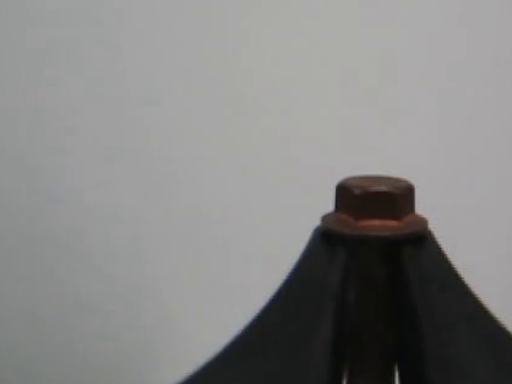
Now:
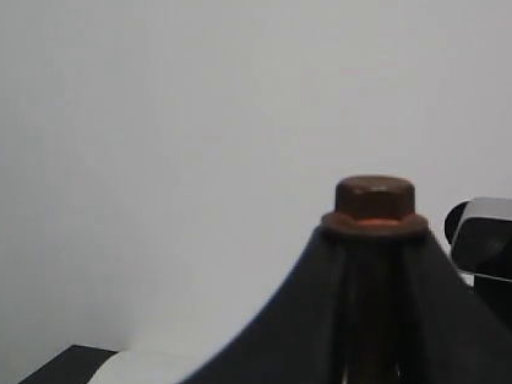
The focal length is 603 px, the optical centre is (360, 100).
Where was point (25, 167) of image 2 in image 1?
[58, 230]
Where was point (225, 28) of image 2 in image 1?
[255, 95]
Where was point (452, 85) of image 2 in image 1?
[476, 150]
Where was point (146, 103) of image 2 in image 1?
[176, 167]
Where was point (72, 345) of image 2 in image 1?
out of view
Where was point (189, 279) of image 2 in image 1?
[213, 345]
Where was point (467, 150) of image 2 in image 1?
[492, 216]
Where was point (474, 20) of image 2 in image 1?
[496, 87]
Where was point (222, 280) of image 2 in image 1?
hidden
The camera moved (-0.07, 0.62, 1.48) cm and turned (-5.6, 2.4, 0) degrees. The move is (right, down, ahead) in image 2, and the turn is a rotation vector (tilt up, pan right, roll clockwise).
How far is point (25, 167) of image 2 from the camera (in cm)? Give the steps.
Same point in image 1: (58, 230)
Lens distortion: small
With the camera's turn undone = (58, 230) rotated by (5.6, -2.4, 0) degrees = (31, 172)
Shift in x = 31 - 25 = 6 px, too small to triangulate
Estimated depth ≈ 74.2 cm
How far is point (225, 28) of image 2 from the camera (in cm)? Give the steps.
Same point in image 1: (255, 95)
Lens distortion: small
With the camera's turn undone = (255, 95) rotated by (5.6, -2.4, 0) degrees = (228, 36)
Shift in y = 36 - 28 = 8 px, too small to triangulate
Estimated depth ≈ 67.9 cm
